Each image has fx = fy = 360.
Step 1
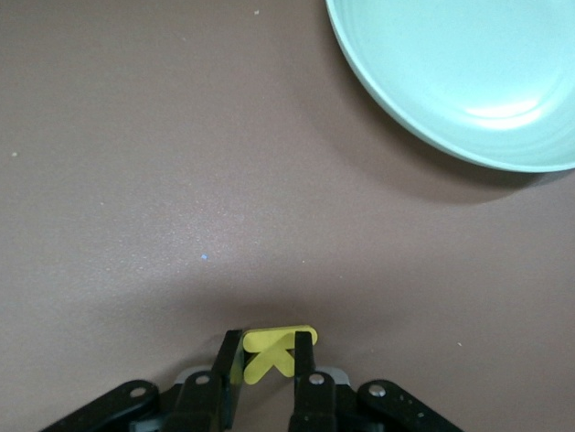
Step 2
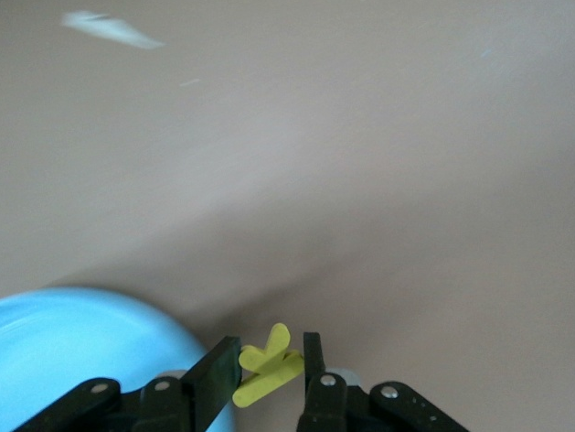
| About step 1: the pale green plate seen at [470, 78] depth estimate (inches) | 8 |
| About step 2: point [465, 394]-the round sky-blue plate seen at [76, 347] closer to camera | round sky-blue plate seen at [76, 347] |
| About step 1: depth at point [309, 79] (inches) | 7 |
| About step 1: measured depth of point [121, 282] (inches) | 6 |
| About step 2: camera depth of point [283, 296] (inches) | 10 |
